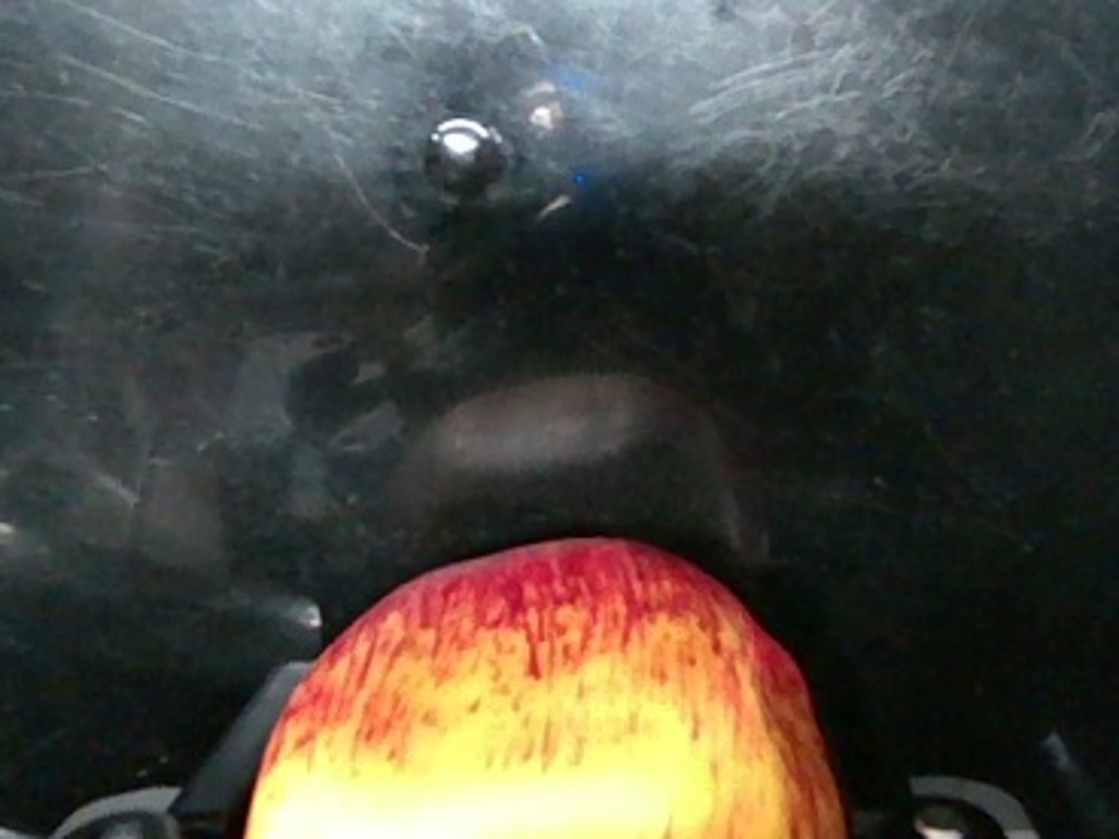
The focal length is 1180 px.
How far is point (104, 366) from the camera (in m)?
0.15
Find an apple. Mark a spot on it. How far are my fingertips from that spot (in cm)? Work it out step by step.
Where the fingertips would meet: at (567, 714), depth ≈ 16.4 cm
Apple: at (548, 773), depth ≈ 10.5 cm
Forward = object depth - fingertip depth = 10.5 - 16.4 = -5.9 cm
Right of the fingertips ≈ 0.2 cm
Down from the fingertips ≈ -1.7 cm
Distance = √(forward² + right² + down²) = √((-5.9)² + 0.2² + (-1.7)²) = 6.1 cm
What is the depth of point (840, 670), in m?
0.16
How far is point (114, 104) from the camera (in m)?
0.15
